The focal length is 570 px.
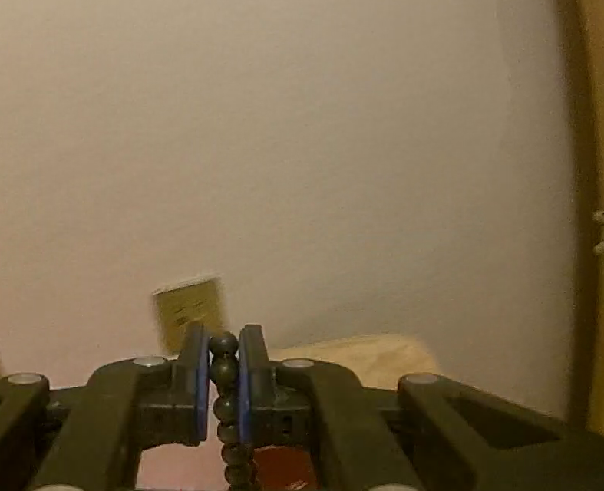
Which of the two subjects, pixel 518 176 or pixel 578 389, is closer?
pixel 518 176

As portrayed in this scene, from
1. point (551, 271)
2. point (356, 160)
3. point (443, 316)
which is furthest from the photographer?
point (551, 271)

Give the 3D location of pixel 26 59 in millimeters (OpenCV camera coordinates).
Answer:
(-319, -216, 588)

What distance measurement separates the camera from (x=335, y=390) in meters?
0.095

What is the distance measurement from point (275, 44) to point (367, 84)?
144mm

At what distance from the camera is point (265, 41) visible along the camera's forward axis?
0.702 m

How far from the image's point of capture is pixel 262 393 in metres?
0.101

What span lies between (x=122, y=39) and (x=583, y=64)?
0.820 metres

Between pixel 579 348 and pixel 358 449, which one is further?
pixel 579 348

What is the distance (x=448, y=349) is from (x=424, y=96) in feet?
1.308

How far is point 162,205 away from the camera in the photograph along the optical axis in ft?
2.244

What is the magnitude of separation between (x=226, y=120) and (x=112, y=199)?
174 mm

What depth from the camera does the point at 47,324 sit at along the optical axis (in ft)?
2.129

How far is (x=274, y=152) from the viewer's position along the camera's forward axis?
73.1 cm

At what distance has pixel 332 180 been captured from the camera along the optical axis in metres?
0.770

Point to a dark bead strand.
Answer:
(225,406)

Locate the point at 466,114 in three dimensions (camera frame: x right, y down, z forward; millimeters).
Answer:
(258, -197, 846)

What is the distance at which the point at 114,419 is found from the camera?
0.080 metres
